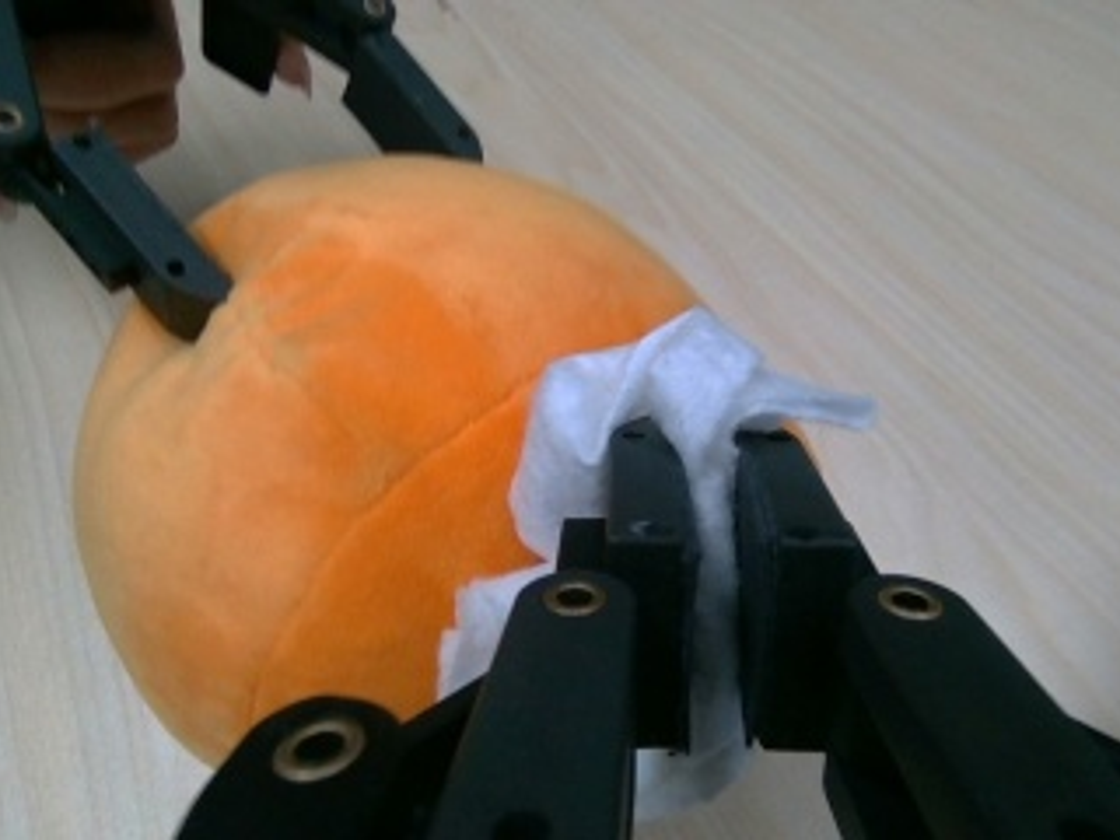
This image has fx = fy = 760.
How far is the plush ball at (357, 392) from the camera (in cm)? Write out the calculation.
Actual size ≈ 10.5 cm
Opposite edges: (161, 716), (492, 172)
Size in pixels = √((492 - 161)² + (716 - 172)²) = 637 px
Distance = focal length · actual size / size in pixels = 760 · 10.5 / 637 = 12.5 cm
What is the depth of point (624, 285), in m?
0.117
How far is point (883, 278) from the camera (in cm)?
26.2
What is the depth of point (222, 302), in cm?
13.2
